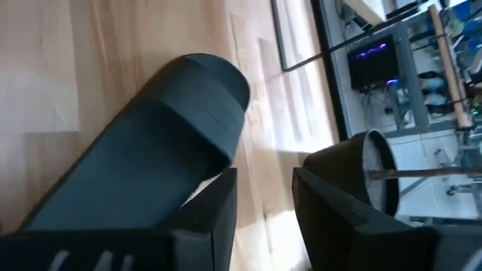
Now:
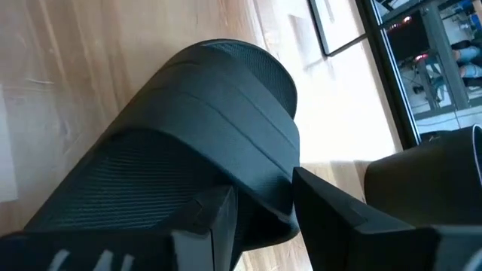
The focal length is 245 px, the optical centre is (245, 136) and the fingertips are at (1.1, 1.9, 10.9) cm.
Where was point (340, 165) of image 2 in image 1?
[284, 153]
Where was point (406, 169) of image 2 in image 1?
[326, 159]
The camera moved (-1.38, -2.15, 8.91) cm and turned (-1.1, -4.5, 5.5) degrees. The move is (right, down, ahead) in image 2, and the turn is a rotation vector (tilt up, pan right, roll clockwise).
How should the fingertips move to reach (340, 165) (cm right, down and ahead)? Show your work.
Same point in image 1: (284, 153)
Lens distortion: small
Without the rotation = (284, 153) rotated by (1.1, 4.5, -5.5) degrees = (305, 144)
Disparity in x = 305 - 340 = -35 px
Pixels from centre = 305 - 245 = 60 px
Depth = (focal length · move right - pixels from centre · move ahead) / disparity = (245 · (-1.38) - 60 · 8.91) / (-35) = (-338.1 - 534.6) / (-35) = -872.7 / (-35) = 24.9 cm
Right of the camera = (x - centre x) · depth / focal length = (340 - 245) · 24.9 / 245 = 9.7 cm
Down from the camera = (y - centre y) · depth / focal length = (165 - 136) · 24.9 / 245 = 2.9 cm
From the fingertips = (right, down, depth) - fingertips = (9.7, 2.9, 24.9) - (1.1, 1.9, 10.9) = (8.6, 1.0, 14.0) cm
Between the fingers? no
